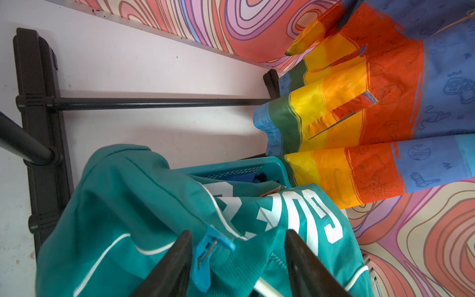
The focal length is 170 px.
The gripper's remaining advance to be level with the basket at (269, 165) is 23.9 cm.
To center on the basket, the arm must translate right.
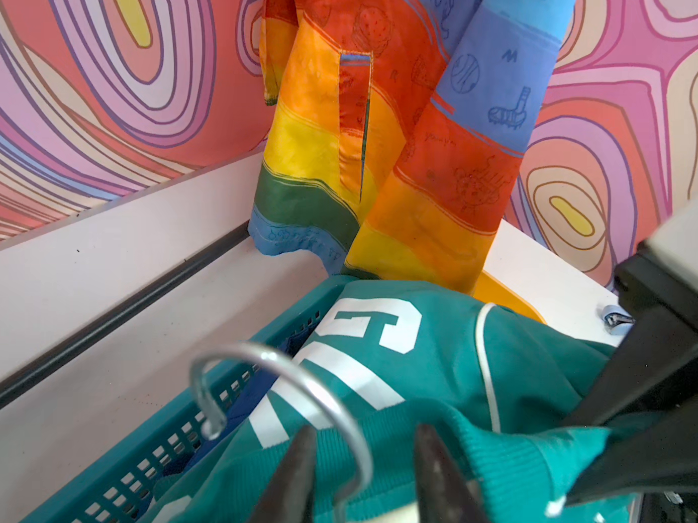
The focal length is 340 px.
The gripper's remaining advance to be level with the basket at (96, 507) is 7.0 cm.
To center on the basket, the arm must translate left.
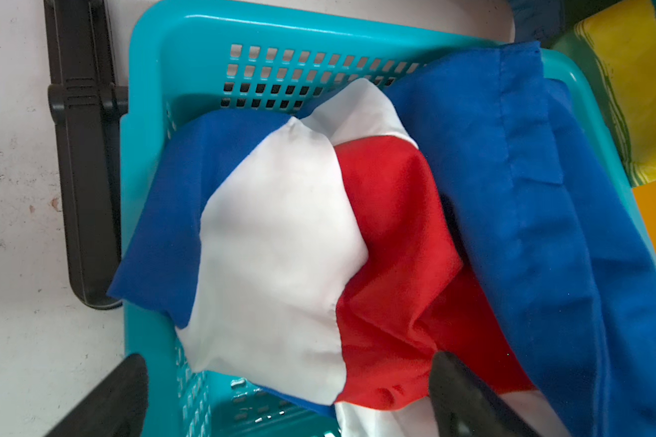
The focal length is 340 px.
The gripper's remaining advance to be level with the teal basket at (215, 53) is 13.5 cm.
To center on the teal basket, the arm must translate left.
